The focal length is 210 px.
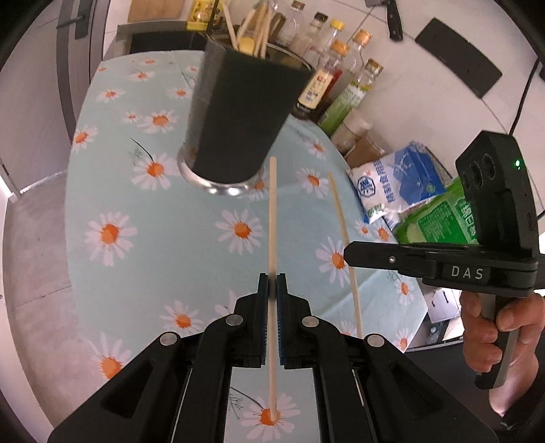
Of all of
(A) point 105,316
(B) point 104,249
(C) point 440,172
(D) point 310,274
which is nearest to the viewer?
(A) point 105,316

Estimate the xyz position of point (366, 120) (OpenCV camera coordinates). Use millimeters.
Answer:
(180, -210, 343)

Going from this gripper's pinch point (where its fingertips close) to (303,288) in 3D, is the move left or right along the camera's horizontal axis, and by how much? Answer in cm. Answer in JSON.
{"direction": "right", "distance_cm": 3.4}

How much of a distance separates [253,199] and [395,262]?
0.606 ft

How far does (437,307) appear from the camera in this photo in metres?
1.365

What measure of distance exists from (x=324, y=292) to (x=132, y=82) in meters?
0.518

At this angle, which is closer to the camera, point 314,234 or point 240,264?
point 240,264

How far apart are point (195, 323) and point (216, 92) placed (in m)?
0.204

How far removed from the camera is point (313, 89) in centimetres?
35.2

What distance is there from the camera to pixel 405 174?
1.023ft

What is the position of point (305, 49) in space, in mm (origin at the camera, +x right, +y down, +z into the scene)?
(77, -430, 368)

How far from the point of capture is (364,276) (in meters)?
0.279

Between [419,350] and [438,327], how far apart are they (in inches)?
42.98

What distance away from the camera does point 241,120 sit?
16.8 centimetres

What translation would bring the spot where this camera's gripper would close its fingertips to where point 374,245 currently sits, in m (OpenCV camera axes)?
(0.075, -0.022, 0.013)

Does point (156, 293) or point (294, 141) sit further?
point (294, 141)

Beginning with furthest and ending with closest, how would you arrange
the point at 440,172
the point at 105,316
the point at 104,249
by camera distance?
the point at 440,172, the point at 104,249, the point at 105,316

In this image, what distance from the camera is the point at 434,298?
1395 millimetres

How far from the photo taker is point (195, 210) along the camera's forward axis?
22.3 centimetres

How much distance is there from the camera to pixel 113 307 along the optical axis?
0.141 m

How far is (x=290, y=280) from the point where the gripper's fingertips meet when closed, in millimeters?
104

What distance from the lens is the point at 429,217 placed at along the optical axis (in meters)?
0.303

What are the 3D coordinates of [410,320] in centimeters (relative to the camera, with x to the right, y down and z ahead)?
(23.4, 15.8, 27.9)

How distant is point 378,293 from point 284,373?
182 mm

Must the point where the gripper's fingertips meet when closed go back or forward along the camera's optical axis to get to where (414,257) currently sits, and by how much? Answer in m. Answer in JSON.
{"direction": "back", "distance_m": 0.022}

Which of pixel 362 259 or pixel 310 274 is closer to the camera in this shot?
pixel 362 259

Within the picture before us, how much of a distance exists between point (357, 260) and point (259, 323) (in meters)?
0.102
